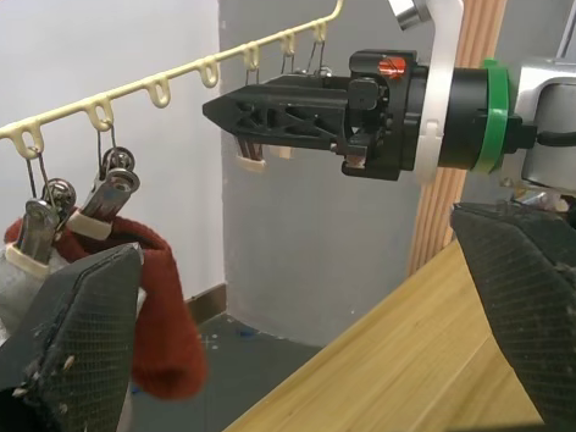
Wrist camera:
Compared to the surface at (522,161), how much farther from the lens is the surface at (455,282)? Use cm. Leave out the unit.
36.3
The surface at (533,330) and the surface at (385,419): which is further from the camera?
surface at (385,419)
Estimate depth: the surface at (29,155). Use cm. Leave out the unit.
18.0
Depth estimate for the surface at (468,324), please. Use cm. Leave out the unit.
52.1
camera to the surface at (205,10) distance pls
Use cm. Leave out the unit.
99.2
